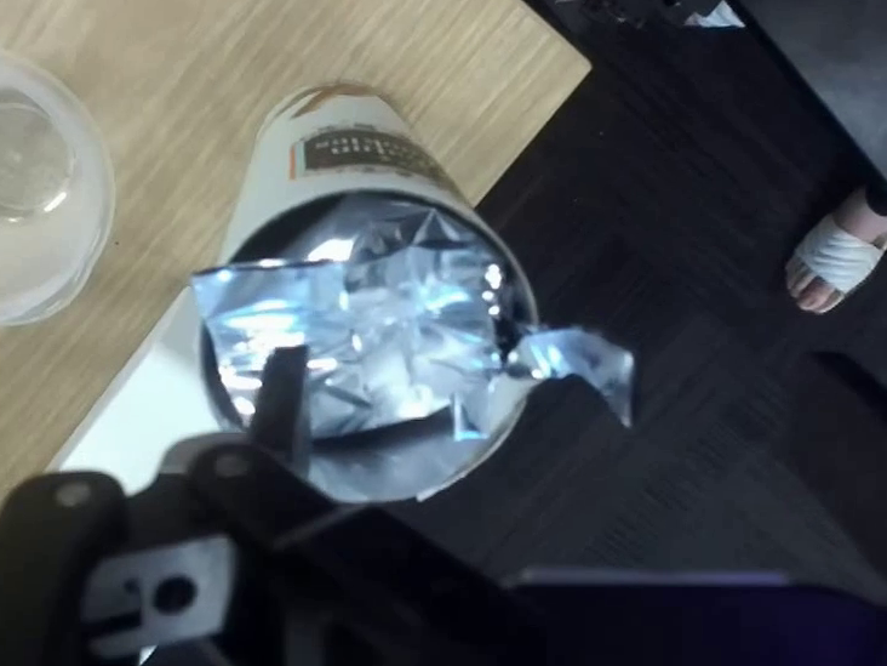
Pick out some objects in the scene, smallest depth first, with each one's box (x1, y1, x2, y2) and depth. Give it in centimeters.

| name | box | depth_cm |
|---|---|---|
| silver foil wrapper | [191, 194, 634, 501] | 18.0 |
| white paper sheet | [50, 290, 218, 494] | 33.2 |

